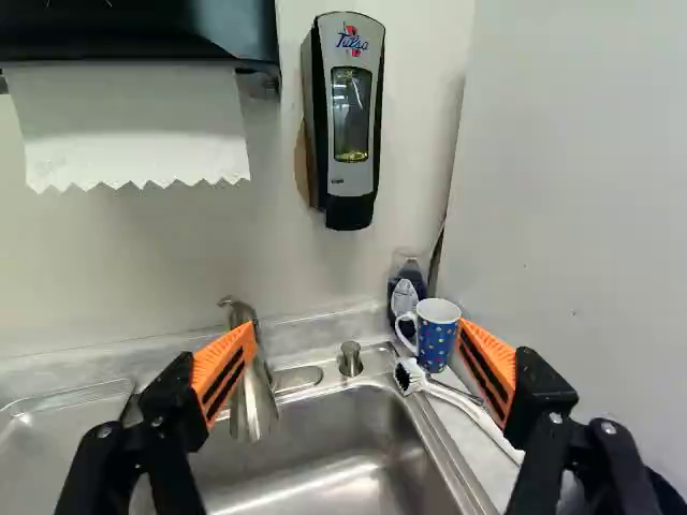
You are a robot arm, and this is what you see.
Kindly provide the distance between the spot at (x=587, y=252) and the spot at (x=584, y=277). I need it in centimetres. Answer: 2.9 cm.
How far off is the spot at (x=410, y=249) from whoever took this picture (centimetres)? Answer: 56.8 cm.
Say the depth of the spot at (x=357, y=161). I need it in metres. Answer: 0.408 m.
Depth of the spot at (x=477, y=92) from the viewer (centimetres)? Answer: 41.6 cm.
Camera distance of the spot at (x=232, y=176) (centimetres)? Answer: 28.2 cm.
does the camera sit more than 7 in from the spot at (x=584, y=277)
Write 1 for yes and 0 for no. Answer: 1
